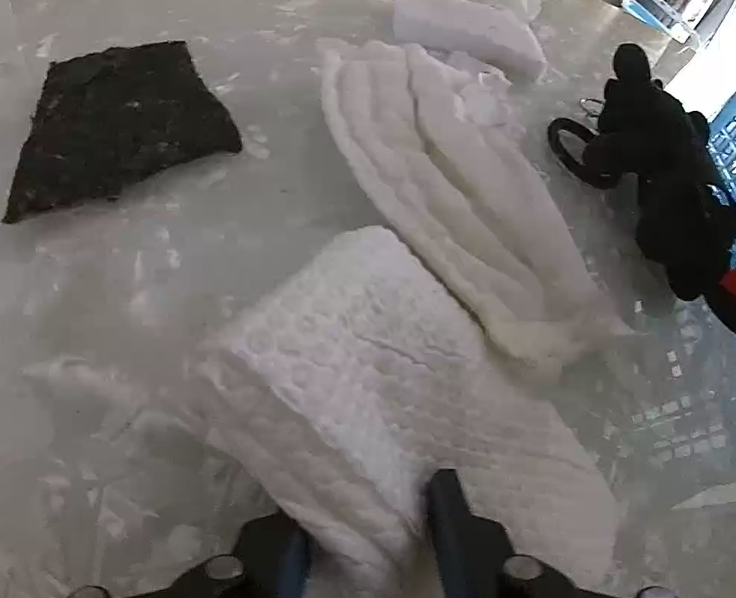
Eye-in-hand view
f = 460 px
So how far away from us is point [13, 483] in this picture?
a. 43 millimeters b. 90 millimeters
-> b
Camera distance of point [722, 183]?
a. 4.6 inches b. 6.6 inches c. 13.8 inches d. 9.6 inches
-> b
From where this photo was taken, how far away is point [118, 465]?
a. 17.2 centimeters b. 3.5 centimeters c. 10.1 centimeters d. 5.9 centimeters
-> c
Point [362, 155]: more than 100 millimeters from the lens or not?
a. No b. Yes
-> b
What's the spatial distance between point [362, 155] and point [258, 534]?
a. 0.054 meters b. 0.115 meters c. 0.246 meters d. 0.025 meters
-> b
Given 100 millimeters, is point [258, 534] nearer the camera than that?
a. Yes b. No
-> a
